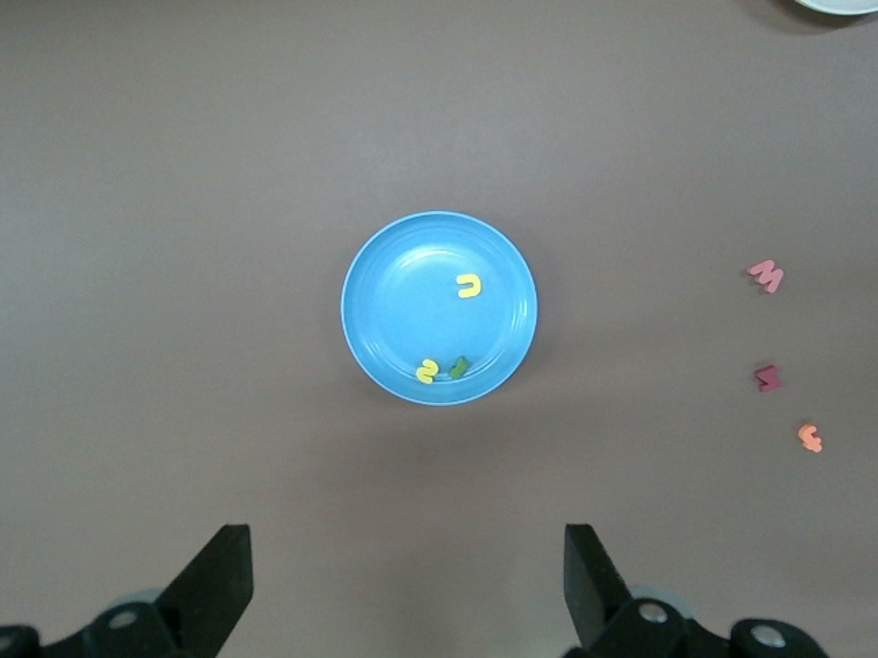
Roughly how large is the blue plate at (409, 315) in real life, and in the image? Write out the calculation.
True size ≈ 19.7 cm
Edges: (370, 239), (508, 377)
Apparent size = √((508 − 370)² + (377 − 239)²) = 195 px
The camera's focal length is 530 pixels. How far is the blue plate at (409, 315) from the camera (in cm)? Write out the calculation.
Depth = focal length × true size ÷ apparent size = 530 × 19.7 ÷ 195 = 53.5 cm
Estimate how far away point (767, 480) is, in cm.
58.9
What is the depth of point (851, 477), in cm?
58.7
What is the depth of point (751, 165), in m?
0.54
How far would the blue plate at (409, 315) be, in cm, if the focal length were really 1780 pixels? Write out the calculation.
Depth = focal length × true size ÷ apparent size = 1780 × 19.7 ÷ 195 = 179.8 cm
